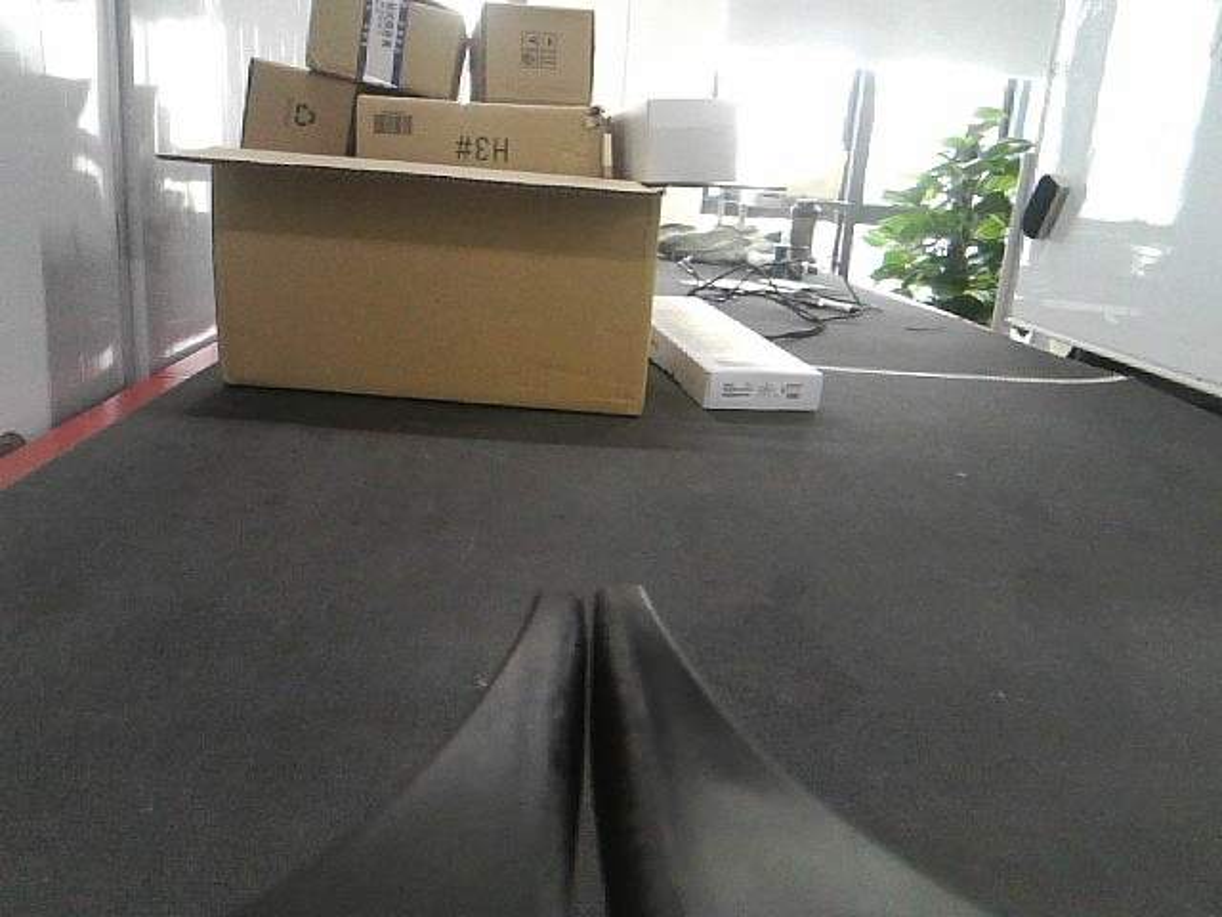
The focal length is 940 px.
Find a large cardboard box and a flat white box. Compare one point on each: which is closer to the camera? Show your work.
Large cardboard box: at (432, 287), depth ~ 96.0 cm
Flat white box: at (736, 354), depth ~ 114.4 cm
Compare the depths: 96.0 < 114.4
Closer: large cardboard box
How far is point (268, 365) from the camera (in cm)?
99.3
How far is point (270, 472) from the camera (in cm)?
75.7
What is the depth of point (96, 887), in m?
0.33
